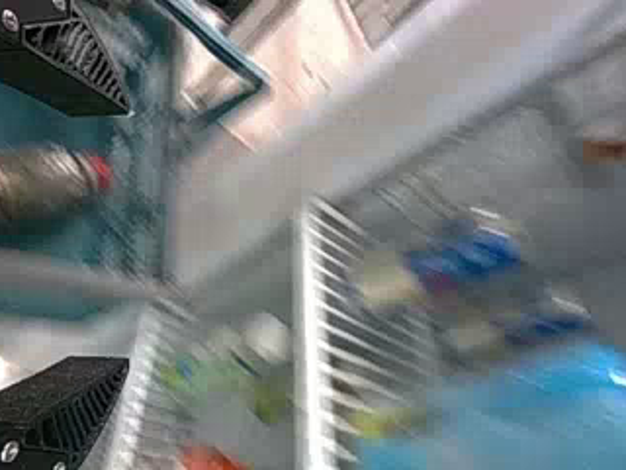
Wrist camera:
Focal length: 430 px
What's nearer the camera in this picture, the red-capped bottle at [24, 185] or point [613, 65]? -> The red-capped bottle at [24, 185].
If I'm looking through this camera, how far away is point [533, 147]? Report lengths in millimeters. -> ~368 millimeters.
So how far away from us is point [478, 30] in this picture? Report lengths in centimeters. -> ~28.8 centimeters.
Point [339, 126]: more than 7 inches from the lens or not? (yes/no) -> Yes.
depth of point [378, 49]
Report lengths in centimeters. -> ~31.9 centimeters.
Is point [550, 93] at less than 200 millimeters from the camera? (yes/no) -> No.
